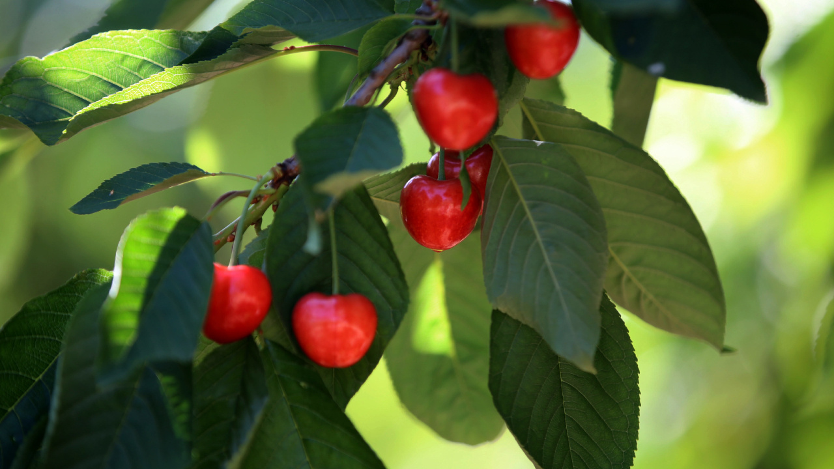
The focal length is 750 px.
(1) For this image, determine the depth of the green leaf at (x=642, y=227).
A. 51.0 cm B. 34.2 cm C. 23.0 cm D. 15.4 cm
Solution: C.
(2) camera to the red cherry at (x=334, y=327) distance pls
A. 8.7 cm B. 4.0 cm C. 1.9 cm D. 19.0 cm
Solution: D.
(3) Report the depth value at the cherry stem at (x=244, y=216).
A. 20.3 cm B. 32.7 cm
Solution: A.
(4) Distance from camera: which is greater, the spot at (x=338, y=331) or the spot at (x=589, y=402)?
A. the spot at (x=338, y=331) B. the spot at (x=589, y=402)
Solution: B.
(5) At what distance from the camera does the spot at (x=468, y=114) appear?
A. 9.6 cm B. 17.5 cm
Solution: B.
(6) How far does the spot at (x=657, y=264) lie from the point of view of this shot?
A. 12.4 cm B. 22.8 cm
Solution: B.
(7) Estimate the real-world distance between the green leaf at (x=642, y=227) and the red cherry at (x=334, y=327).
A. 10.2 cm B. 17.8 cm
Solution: A.
